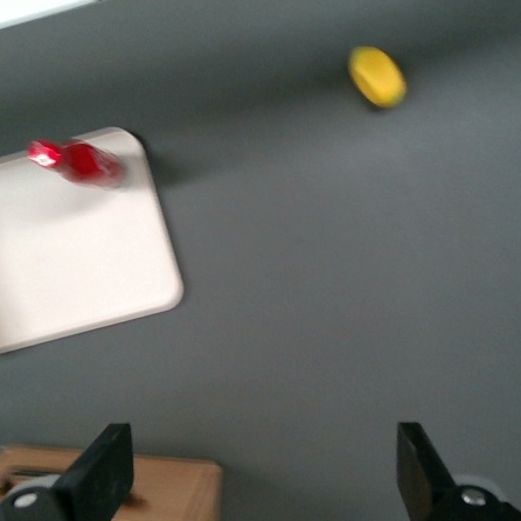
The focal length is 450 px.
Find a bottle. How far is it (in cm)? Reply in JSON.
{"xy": [81, 164], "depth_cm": 52.0}
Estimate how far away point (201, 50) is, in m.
0.610
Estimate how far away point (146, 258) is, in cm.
65.2
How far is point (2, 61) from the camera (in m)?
0.613
